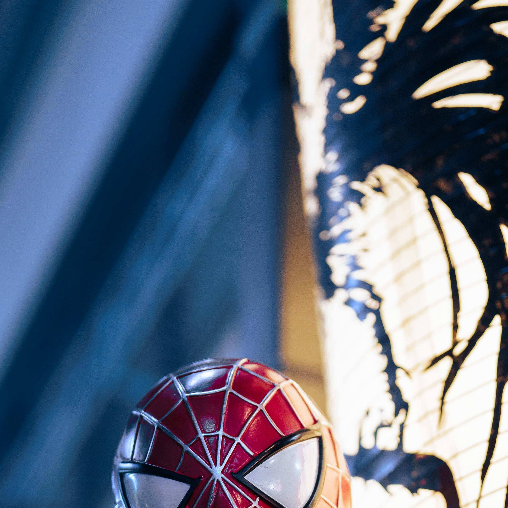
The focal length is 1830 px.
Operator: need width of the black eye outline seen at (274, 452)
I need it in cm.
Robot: The black eye outline seen at (274, 452) is approximately 7.6cm in width.
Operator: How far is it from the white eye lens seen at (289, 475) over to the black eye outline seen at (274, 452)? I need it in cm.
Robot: The black eye outline seen at (274, 452) lies at a distance from the white eye lens seen at (289, 475) of about 2.2cm.
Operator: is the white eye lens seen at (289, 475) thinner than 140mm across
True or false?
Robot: True
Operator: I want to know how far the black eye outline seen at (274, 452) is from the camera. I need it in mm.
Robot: Looking through the camera, the black eye outline seen at (274, 452) is about 1451mm away.
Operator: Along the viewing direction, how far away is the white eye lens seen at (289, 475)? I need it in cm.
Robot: From the lens, the white eye lens seen at (289, 475) is about 144.5cm away.
